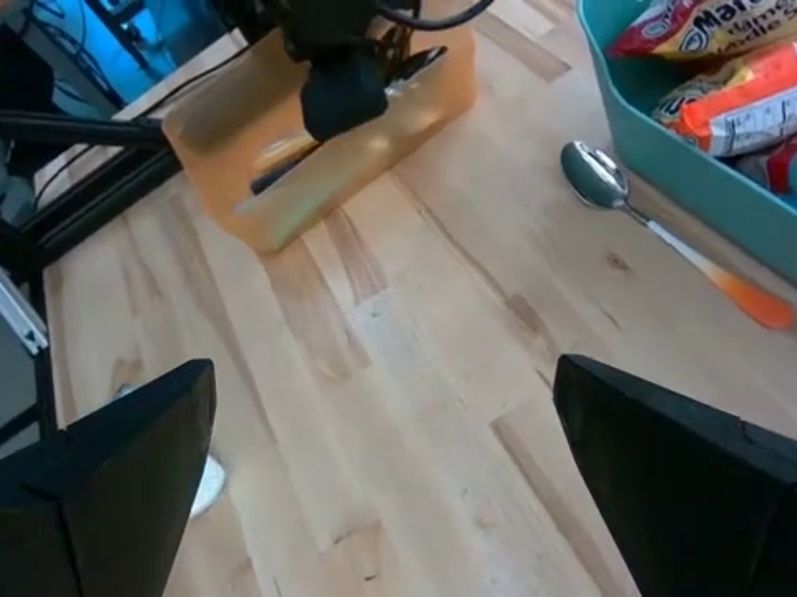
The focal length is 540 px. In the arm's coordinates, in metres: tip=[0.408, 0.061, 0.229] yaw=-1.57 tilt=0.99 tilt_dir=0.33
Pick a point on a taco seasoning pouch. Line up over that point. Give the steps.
Taco seasoning pouch: at (779, 88)
Going straight down, the gripper lands at: (563, 535)
Offset right in the picture ≈ 0.150 m
Offset up in the picture ≈ 0.183 m
Picture right, in the arm's axes = (cos(yaw), sin(yaw)) = (cos(-1.57), sin(-1.57)) = (0.001, -1.000)
Picture up, in the arm's axes = (-sin(yaw), cos(yaw)) = (1.000, 0.001)
Move = offset right · picture right + offset up · picture up = 0.150 · (0.001, -1.000) + 0.183 · (1.000, 0.001) = (0.183, -0.150) m
Target = tip + move = (0.408, 0.061) + (0.183, -0.150) = (0.591, -0.089) m
Distance to move = √(0.183² + (-0.150)²) = 0.237 m
Lined up before moving (within 0.02 m)? 0.237 ≥ 0.02, so no
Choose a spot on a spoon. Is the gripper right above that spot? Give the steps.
Spoon: at (595, 176)
Going straight down, the gripper lands at: (563, 535)
Offset right in the picture ≈ 0.066 m
Offset up in the picture ≈ 0.215 m
Picture right, in the arm's axes = (cos(yaw), sin(yaw)) = (cos(-1.57), sin(-1.57)) = (0.001, -1.000)
Picture up, in the arm's axes = (-sin(yaw), cos(yaw)) = (1.000, 0.001)
Move = offset right · picture right + offset up · picture up = 0.066 · (0.001, -1.000) + 0.215 · (1.000, 0.001) = (0.215, -0.066) m
Target = tip + move = (0.408, 0.061) + (0.215, -0.066) = (0.623, -0.005) m
Distance to move = √(0.215² + (-0.066)²) = 0.225 m
Lined up (within 0.02 m)? 0.225 ≥ 0.02, so no
